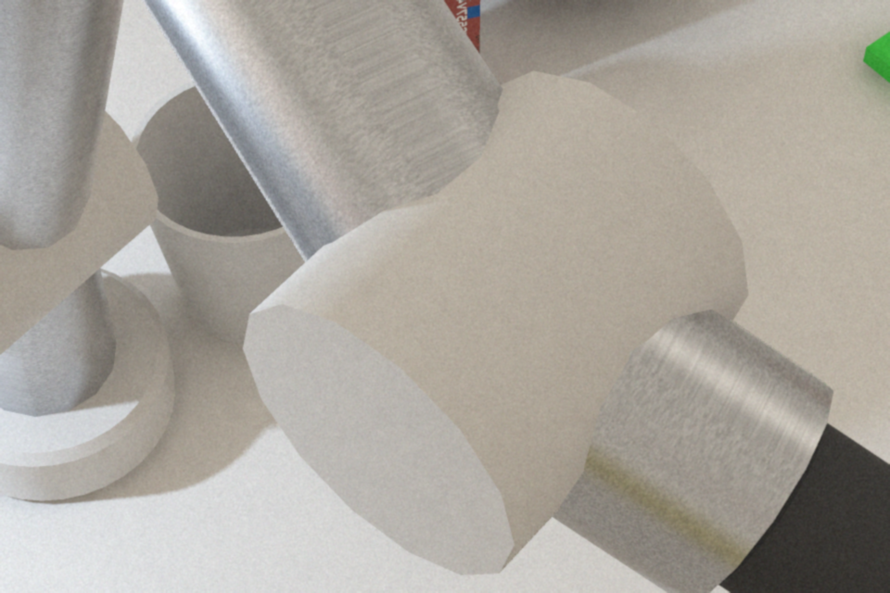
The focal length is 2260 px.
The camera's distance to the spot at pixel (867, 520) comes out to 492 millimeters.
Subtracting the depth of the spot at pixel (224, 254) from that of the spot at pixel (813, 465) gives -409 millimeters.
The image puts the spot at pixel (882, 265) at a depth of 999 millimeters.
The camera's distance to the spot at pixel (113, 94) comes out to 1057 millimeters.
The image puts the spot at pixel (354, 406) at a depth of 482 millimeters.
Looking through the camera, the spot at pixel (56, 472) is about 909 millimeters away.
